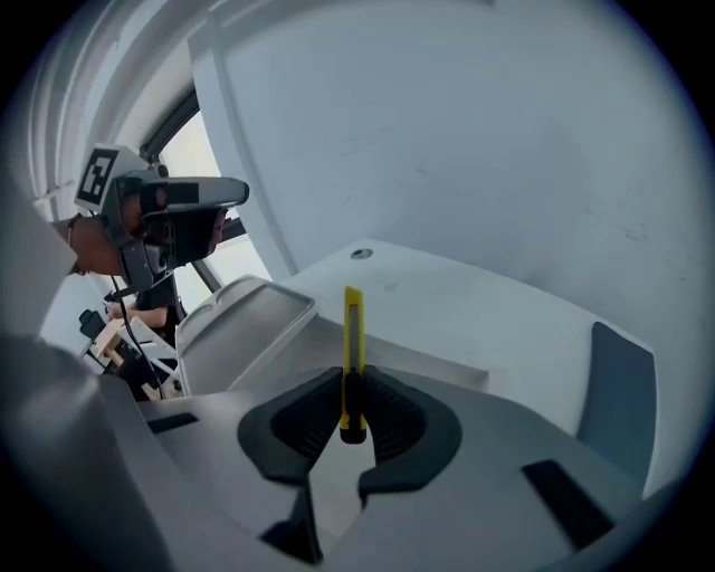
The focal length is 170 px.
Can you see whether the yellow utility knife @ (352, 342) or the spot at (332, 278) is farther from the camera?
spot at (332, 278)
distance from camera to the spot at (272, 197) in centimeters? Roughly is fine. Leave out the unit.
52
How far are the yellow utility knife @ (352, 342) and the spot at (381, 256) from each other in centimeters? Roughly is fine. Leave out the unit.
35
Can you tell me which is farther away, the spot at (458, 170) or the spot at (489, 331)?
spot at (458, 170)
please estimate depth for the spot at (381, 256)
[centimeters] Roughly is fine. Leave out the unit.
44
How do the spot at (322, 292) and the spot at (406, 335) compare, which is closer to the camera?
spot at (406, 335)
Find the distance between the spot at (322, 292) and the spot at (489, 331). [centimeters] Roughly is fine. Leave out the unit.
32
In the actual world, the spot at (332, 278) is how far from the spot at (272, 197) in centimeters? Roughly is fine. Leave out the unit.
39
